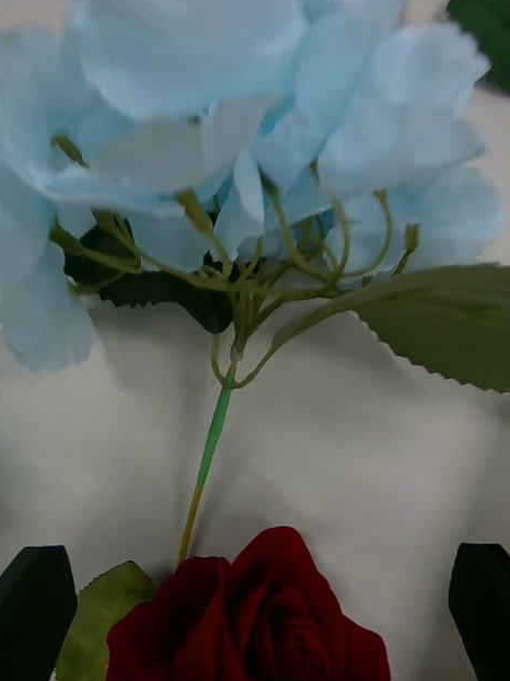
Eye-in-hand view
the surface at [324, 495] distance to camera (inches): 7
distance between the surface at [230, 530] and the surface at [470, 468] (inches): 4
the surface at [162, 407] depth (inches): 7
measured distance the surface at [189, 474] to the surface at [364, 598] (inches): 3
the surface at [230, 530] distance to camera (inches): 7
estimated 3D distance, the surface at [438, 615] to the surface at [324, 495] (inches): 3
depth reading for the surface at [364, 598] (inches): 7
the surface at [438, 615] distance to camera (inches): 7
